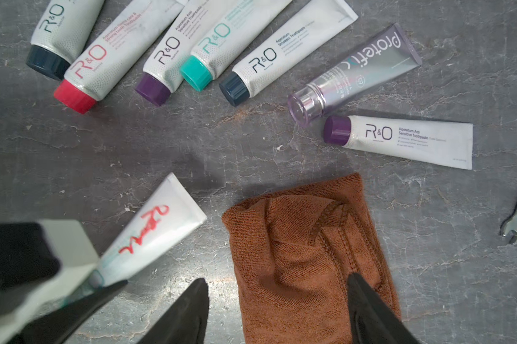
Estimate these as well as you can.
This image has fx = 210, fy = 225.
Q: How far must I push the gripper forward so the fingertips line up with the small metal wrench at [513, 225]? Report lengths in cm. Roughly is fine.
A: About 13cm
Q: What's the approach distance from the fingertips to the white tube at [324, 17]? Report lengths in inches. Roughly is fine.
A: About 9in
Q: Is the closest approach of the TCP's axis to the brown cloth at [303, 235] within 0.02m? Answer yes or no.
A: No
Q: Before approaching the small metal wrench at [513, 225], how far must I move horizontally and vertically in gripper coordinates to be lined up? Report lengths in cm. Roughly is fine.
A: Right by 27cm, then down by 6cm
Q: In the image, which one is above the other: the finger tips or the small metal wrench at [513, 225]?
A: The small metal wrench at [513, 225]
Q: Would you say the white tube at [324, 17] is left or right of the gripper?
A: Right
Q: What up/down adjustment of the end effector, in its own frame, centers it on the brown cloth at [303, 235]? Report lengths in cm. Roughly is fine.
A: Down by 3cm
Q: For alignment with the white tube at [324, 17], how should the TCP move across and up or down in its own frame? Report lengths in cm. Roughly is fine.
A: Right by 5cm, then up by 14cm
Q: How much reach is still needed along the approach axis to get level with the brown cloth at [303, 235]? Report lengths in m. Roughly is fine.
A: About 0.08m
